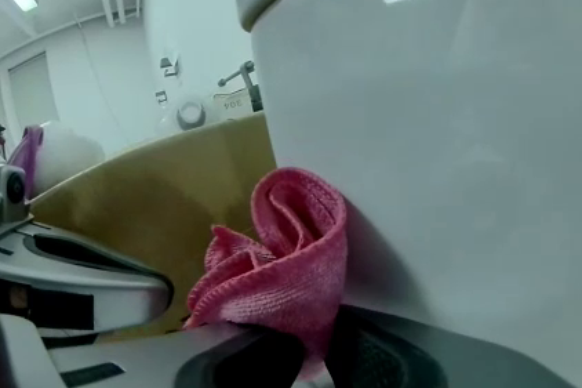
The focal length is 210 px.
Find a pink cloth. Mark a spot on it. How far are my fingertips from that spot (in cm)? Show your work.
Where the fingertips would meet: at (305, 298), depth ≈ 10.7 cm
Pink cloth: at (284, 283), depth ≈ 7.4 cm
Ahead = object depth - fingertip depth = 7.4 - 10.7 = -3.3 cm
Right of the fingertips ≈ -0.5 cm
Down from the fingertips ≈ -2.2 cm
Distance = sqrt(ahead^2 + right^2 + down^2) = sqrt((-3.3)^2 + (-0.5)^2 + (-2.2)^2) = 4.0 cm
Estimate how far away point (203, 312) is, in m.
0.084
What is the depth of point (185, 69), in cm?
92.5
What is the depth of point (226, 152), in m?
0.197
